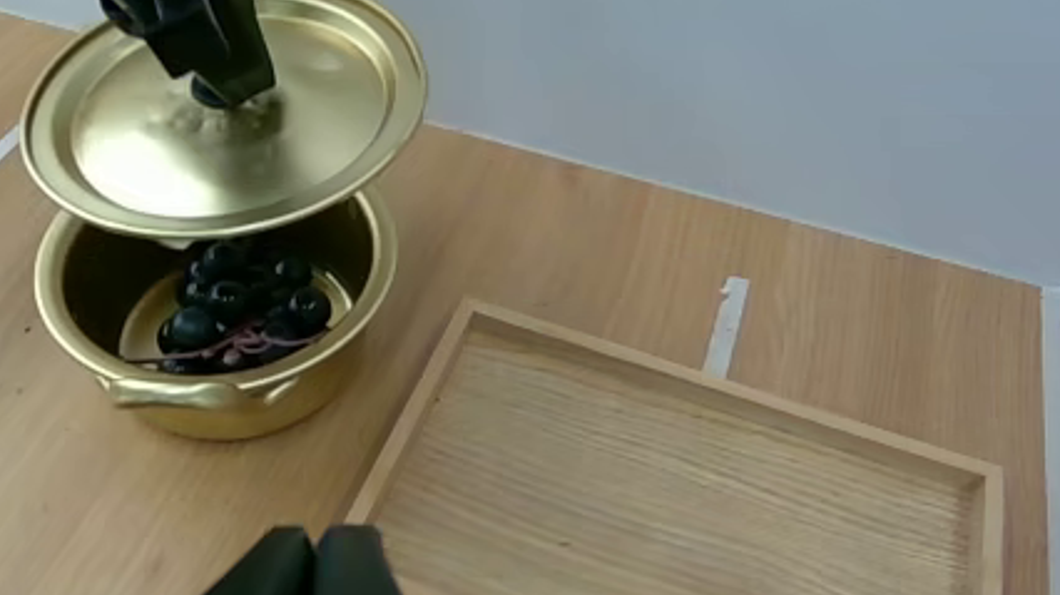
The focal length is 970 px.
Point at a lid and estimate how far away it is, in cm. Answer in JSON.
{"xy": [120, 148], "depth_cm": 40.1}
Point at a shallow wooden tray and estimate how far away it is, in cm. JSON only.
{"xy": [757, 571], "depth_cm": 41.6}
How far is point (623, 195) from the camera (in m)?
0.583
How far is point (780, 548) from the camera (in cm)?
42.2
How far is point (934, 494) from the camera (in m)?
0.440
